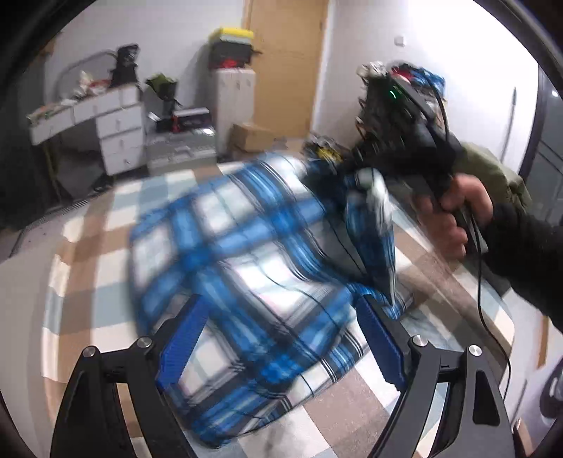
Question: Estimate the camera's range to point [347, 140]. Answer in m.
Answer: around 1.885 m

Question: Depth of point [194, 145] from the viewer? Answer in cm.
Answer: around 116.1 cm

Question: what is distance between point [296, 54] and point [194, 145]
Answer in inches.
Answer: around 58.9 in

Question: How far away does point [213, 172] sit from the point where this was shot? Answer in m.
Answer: around 0.471 m

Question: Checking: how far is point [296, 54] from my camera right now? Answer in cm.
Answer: around 156.0 cm

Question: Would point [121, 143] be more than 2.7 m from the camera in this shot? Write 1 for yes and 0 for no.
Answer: 0

